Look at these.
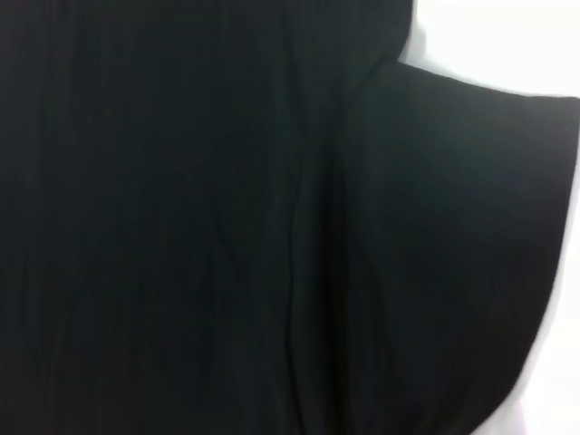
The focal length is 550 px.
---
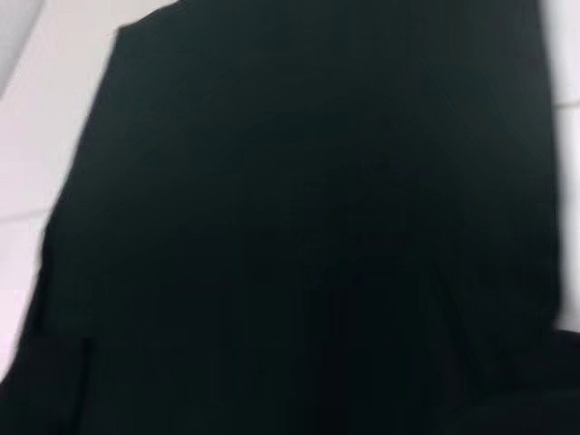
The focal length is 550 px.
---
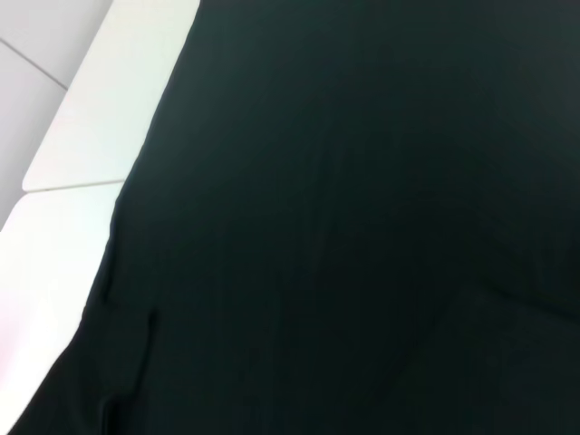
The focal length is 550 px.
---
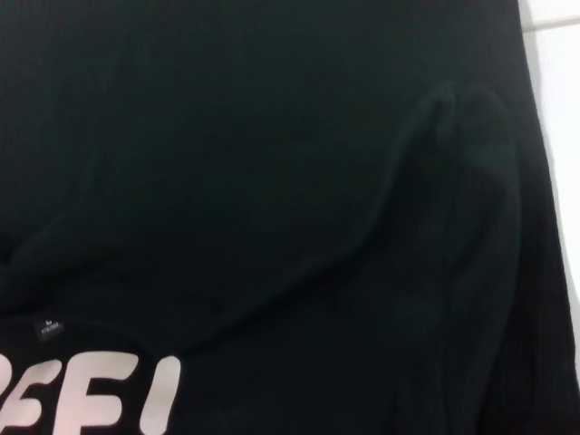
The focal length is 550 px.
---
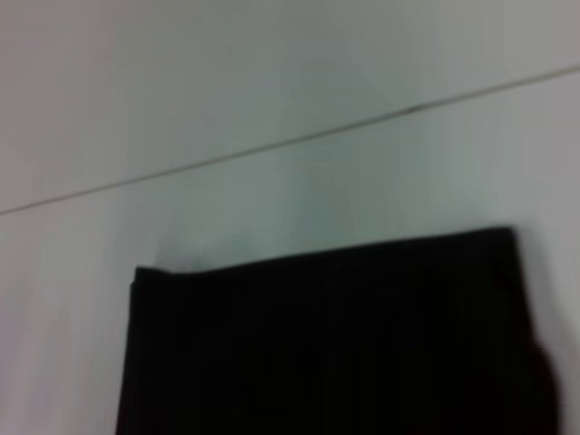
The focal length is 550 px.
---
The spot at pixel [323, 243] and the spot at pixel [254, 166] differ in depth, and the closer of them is the spot at pixel [323, 243].
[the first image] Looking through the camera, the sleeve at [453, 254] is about 8.5 inches away.
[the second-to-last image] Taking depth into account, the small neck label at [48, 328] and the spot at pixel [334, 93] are 7.8 inches apart.
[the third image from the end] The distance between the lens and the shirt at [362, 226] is 16.0 inches.
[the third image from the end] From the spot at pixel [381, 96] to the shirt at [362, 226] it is 4.8 inches.
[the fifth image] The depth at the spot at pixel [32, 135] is 24.4 inches.
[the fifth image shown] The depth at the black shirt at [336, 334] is 12.7 inches.
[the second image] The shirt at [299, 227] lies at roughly 16.0 inches from the camera.
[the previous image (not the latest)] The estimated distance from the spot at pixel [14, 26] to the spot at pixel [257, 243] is 12.7 inches.
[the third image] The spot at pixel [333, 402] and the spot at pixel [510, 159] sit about 7.7 inches from each other.
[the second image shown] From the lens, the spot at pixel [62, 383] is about 18.5 inches away.
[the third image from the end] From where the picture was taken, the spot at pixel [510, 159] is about 14.3 inches away.
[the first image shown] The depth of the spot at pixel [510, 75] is 8.8 inches.
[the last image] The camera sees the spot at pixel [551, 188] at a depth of 11.3 inches.
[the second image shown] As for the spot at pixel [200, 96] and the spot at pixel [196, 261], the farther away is the spot at pixel [200, 96].
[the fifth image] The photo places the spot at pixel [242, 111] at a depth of 17.3 inches.
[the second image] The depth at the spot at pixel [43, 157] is 27.6 inches.
